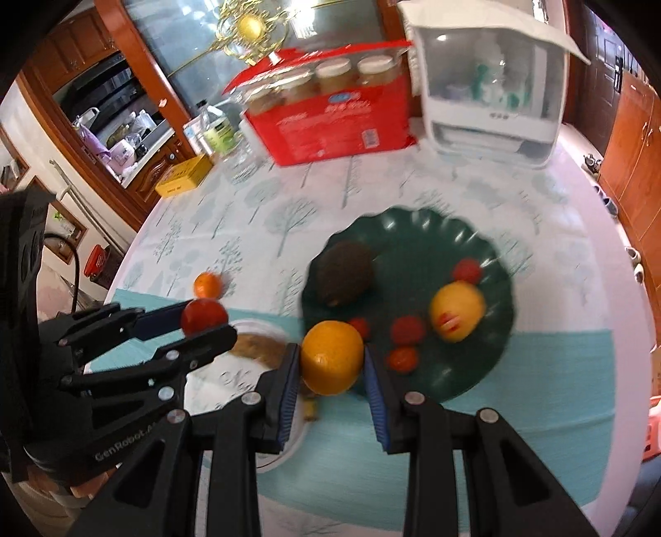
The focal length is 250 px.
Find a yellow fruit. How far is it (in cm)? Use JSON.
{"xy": [331, 349], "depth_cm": 11.2}
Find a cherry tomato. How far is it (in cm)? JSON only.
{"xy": [467, 271], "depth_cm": 24.4}
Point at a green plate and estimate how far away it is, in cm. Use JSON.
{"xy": [416, 247], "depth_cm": 30.1}
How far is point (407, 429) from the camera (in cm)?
6.8
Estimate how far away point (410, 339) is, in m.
0.228
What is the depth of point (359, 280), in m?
0.259
